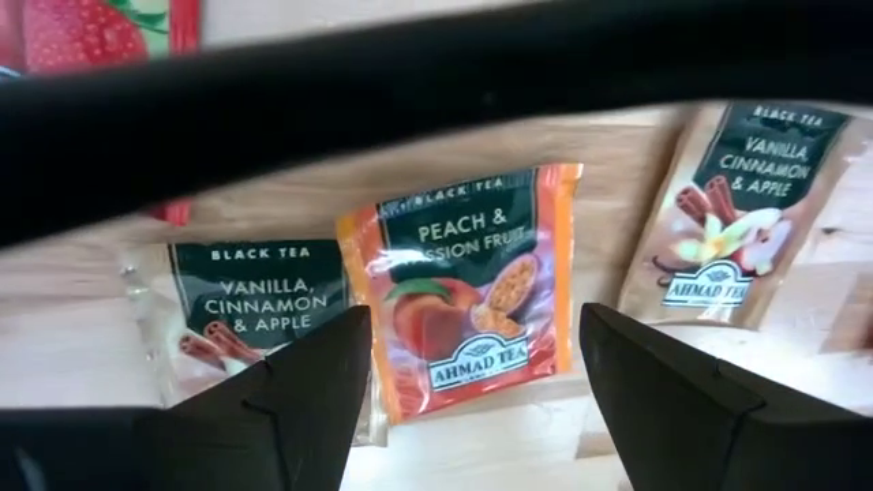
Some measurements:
> Reading the objects left to right like words in a sentence, does the orange peach sachet near x=469, y=307 come before or after the pale vanilla sachet near x=246, y=314?
after
> Which way, left or right, should you tell someone standing in front of the camera and facing it to turn so the pale vanilla sachet near x=246, y=314 is straight ahead?
right
